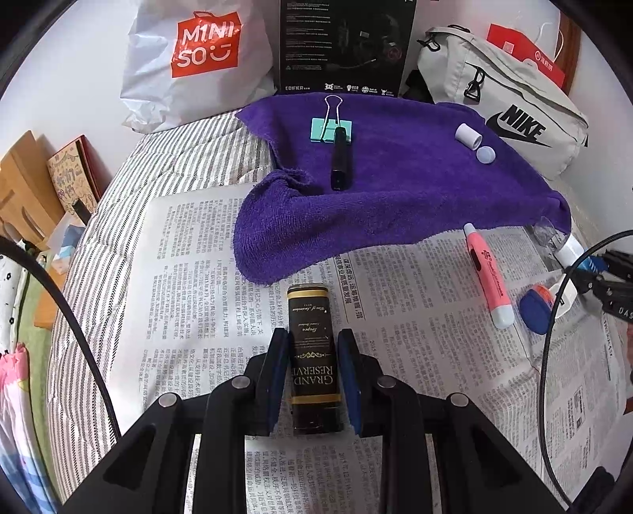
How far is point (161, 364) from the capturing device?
0.366ft

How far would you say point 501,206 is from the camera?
15.2cm

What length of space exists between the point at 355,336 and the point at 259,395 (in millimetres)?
70

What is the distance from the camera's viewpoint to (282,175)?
13.5 centimetres

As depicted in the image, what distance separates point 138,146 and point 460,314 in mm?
432

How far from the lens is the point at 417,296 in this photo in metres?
0.142

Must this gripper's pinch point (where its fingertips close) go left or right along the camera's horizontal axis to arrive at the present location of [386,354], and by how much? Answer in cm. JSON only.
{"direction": "right", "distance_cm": 4.0}

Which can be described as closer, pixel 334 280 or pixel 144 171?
pixel 334 280

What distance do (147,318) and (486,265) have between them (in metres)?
0.233

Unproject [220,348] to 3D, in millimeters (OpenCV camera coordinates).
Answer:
(-50, 40, 121)

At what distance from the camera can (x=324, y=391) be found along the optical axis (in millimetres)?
103

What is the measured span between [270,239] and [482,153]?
0.297 metres

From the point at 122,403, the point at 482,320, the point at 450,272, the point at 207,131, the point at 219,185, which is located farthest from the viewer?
the point at 207,131

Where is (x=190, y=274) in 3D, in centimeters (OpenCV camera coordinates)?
(-7.9, 0.0, 14.3)

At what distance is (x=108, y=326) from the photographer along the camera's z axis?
120 millimetres

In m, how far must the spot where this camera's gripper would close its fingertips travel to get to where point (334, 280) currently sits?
0.037

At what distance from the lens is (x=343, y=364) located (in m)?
0.097

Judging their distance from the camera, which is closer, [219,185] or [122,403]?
[122,403]

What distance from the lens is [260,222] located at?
12.8cm

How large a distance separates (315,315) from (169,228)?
130mm

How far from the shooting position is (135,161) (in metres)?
0.227

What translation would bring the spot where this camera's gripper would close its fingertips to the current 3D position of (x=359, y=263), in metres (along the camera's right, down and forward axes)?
(0.030, -0.042, 0.023)

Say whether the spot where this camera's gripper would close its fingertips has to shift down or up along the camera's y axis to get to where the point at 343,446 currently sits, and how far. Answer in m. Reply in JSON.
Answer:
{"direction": "down", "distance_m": 0.048}

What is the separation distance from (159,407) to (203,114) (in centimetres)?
36.3

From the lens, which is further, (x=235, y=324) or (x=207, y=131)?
(x=207, y=131)

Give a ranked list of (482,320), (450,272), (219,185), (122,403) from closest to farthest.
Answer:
1. (122,403)
2. (482,320)
3. (450,272)
4. (219,185)

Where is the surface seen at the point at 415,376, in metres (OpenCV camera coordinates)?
(0.055, 0.055, 0.115)
